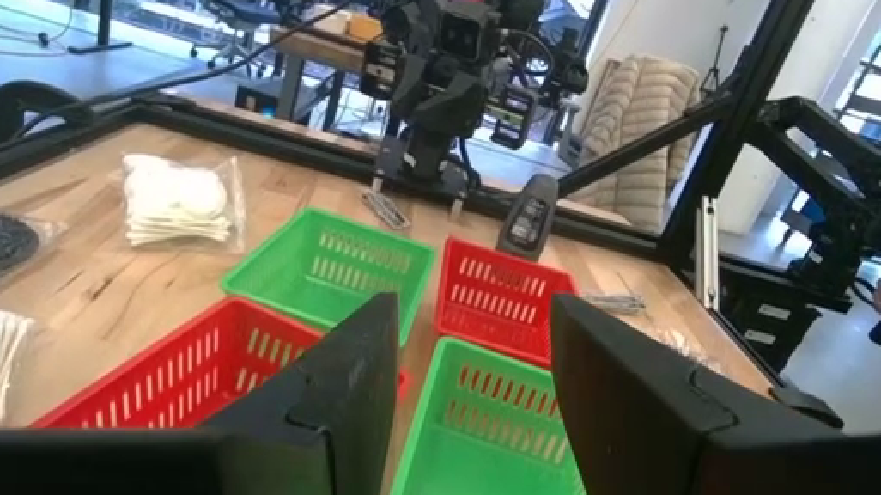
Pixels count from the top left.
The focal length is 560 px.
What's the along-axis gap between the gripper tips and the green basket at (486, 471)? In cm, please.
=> 15.7
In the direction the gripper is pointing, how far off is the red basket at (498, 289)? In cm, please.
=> 35.6
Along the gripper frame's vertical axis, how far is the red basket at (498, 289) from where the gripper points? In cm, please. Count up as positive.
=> -17.6
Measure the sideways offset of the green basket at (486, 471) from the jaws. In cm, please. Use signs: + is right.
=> 2.2
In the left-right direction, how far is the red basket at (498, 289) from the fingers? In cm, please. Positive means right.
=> 5.0
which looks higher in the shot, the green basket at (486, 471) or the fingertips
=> the fingertips
